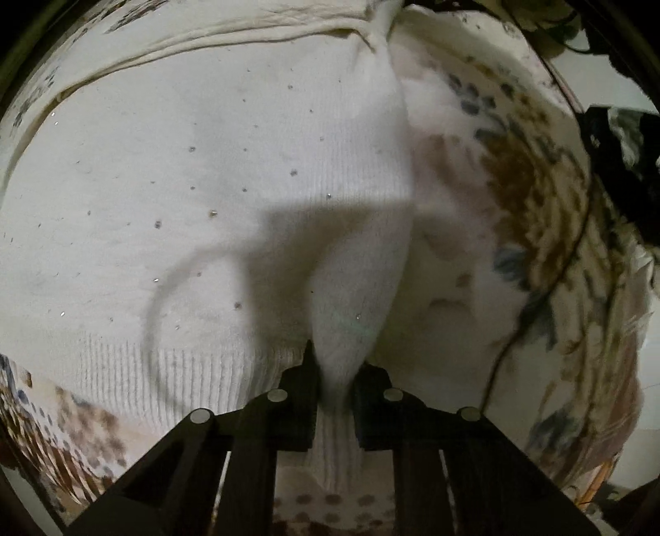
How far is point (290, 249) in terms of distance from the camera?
0.385 feet

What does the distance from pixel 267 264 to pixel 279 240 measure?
1.3cm

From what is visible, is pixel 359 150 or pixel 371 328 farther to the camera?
pixel 359 150

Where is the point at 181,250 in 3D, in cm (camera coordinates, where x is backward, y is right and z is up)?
(-10.8, -7.5, 1.3)

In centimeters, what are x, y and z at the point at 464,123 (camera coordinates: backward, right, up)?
(-14.6, 9.8, 11.5)

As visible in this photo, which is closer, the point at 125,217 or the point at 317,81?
the point at 125,217

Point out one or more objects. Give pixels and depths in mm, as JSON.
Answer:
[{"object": "floral bedspread", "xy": [536, 186], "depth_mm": 155}, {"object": "white knit sweater", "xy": [206, 186], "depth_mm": 113}]

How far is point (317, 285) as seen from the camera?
4.52 inches

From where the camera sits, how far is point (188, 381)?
0.333 feet

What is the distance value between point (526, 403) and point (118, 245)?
285mm

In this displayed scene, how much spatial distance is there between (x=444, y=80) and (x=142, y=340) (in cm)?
28.0

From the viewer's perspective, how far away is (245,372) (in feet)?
0.348

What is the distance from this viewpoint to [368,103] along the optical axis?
0.134 meters

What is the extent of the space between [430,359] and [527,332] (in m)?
0.085

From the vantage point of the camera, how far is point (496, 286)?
135mm

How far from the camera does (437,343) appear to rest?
12.5 centimetres

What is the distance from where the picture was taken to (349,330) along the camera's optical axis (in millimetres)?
106
